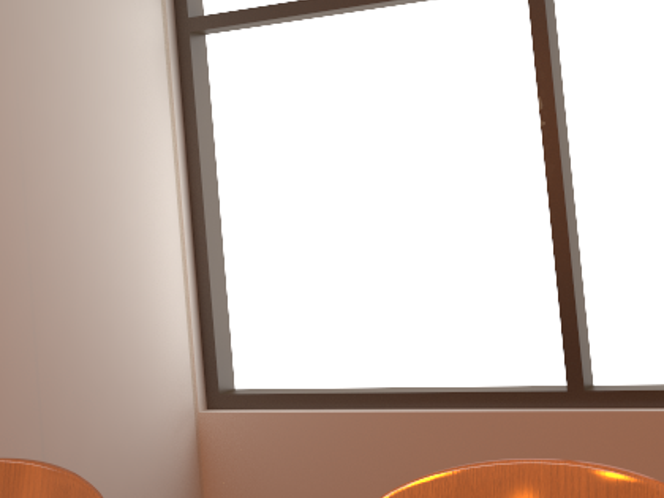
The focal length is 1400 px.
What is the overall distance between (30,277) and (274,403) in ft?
4.71

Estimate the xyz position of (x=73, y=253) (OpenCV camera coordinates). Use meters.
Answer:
(-0.94, 0.02, 5.07)

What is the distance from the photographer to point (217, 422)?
5.89 metres

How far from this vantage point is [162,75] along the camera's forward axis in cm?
581

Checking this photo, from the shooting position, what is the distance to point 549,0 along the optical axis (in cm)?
541

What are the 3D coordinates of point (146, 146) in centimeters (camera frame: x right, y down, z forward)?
(-75, -41, 564)

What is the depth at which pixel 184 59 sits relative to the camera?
594 cm

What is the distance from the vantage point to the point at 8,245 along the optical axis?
469cm

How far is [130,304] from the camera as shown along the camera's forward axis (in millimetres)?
5444

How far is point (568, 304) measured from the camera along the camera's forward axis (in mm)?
5389

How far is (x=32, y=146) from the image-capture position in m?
4.85

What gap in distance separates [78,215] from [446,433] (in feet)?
5.36

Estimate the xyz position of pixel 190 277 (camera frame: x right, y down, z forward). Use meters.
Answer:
(-0.60, 0.12, 5.93)

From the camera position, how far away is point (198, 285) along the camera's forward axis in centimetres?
598

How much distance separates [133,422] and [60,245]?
0.82 metres
